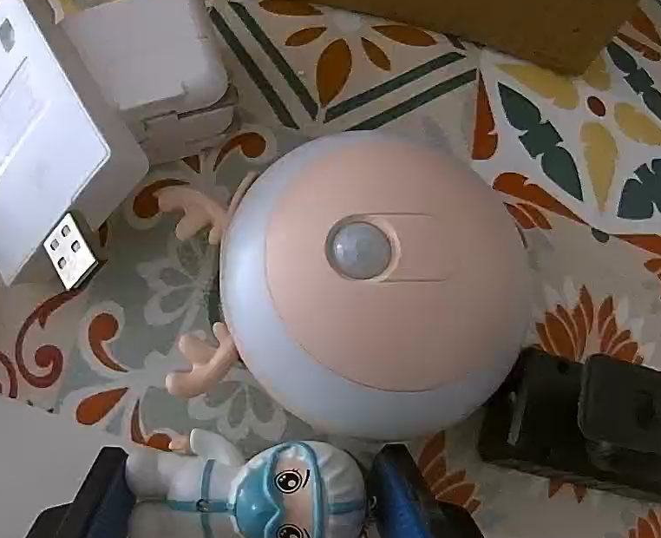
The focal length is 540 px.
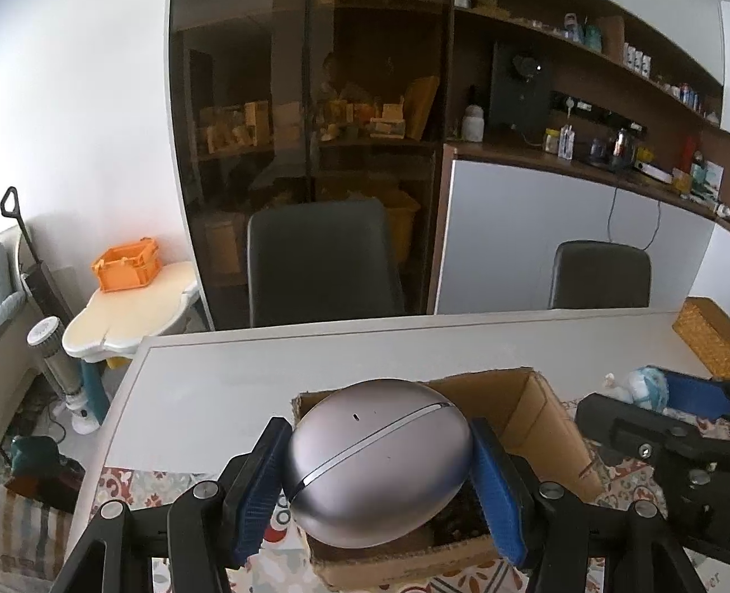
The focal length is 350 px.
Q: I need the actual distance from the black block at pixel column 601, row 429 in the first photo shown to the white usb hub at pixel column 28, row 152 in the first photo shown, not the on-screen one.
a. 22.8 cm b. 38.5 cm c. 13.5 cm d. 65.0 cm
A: c
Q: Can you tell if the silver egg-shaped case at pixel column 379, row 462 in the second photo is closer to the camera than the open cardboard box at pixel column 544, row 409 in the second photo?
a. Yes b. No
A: a
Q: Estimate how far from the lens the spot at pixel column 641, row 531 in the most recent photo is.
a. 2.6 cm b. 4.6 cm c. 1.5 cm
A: b
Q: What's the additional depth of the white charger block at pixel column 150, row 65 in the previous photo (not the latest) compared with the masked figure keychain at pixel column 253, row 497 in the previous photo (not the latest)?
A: 2.4 cm.
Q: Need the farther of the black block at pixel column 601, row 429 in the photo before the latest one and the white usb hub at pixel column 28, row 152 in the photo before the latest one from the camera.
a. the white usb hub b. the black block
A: a
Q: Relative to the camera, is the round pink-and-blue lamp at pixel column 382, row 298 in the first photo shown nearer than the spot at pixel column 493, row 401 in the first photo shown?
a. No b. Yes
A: b
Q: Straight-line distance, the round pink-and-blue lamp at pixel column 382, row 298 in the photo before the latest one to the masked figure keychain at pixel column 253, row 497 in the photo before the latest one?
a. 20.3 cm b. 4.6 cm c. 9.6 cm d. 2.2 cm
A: b
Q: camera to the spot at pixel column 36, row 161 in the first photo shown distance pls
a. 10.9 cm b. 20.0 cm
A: a
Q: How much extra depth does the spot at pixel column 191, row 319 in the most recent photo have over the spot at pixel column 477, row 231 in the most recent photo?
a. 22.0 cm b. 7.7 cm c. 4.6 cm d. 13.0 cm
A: a
